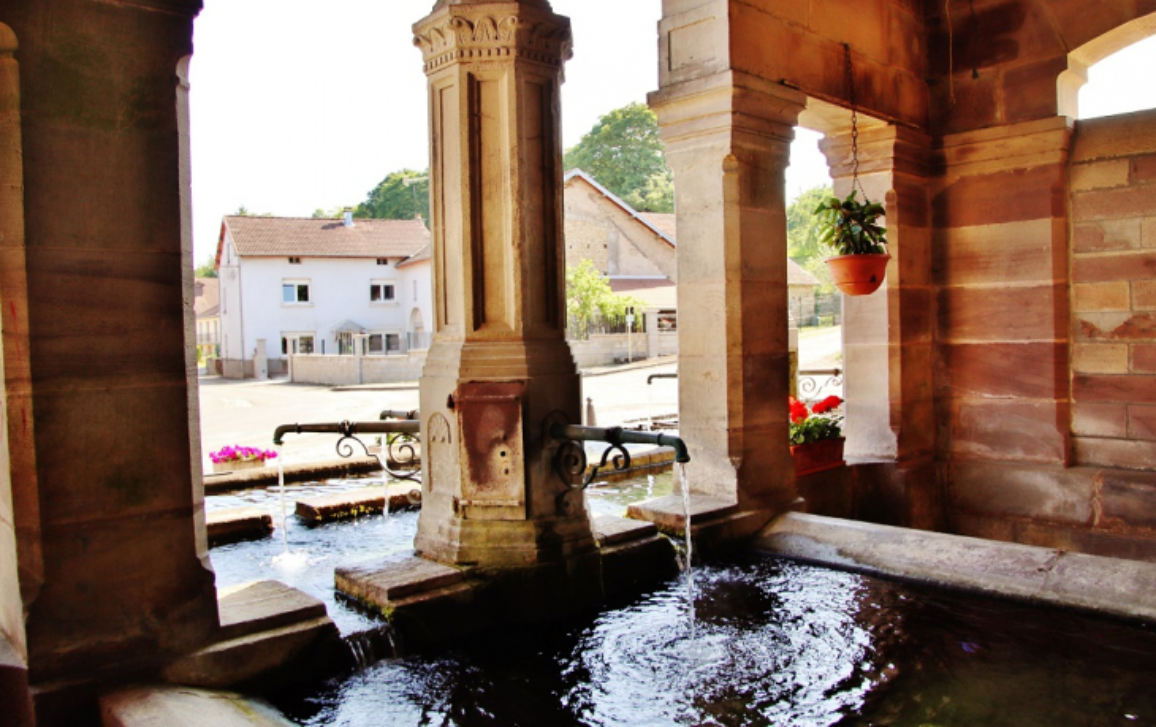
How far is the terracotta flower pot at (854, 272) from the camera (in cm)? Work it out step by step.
Edges: (826, 261), (888, 261)
Actual size ≈ 34.9 cm
Apparent size = 888 - 826 = 62 px
Focal length ≈ 840 px
Distance from the camera = focal length × actual size / apparent size = 840 × 34.9 / 62 = 472.8 cm
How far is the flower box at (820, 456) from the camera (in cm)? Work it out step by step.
Edges: (792, 461), (843, 452)
Actual size ≈ 31.9 cm
Apparent size = √((843 - 792)² + (461 - 452)²) = 52 px
Distance from the camera = focal length × actual size / apparent size = 840 × 31.9 / 52 = 515.3 cm
